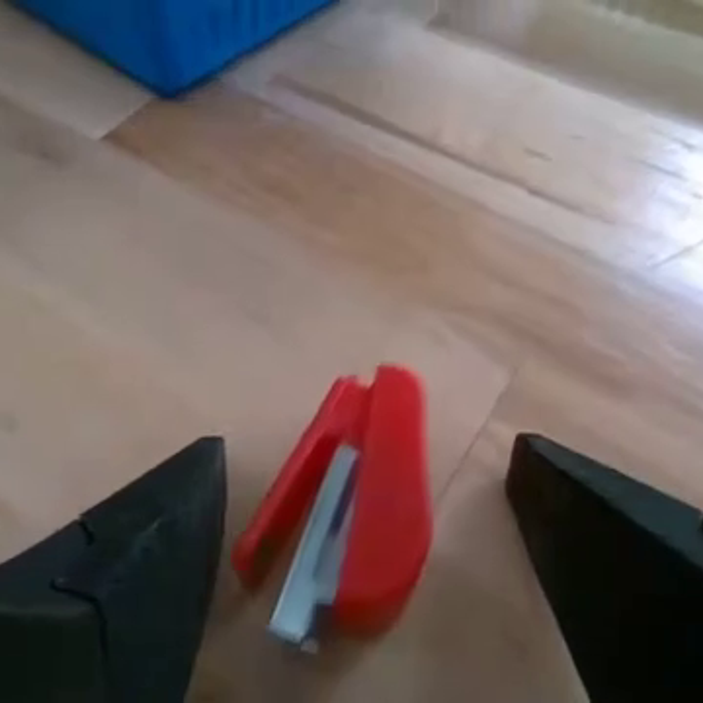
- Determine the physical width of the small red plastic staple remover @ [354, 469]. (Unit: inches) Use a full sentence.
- The small red plastic staple remover @ [354, 469] is roughly 1.0 in across.
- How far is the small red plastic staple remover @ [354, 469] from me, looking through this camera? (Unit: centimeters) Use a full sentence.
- From the viewpoint of this photo, the small red plastic staple remover @ [354, 469] is 9.9 cm away.
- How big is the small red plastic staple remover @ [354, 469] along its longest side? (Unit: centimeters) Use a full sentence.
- The maximum extent of the small red plastic staple remover @ [354, 469] is roughly 4.0 cm.
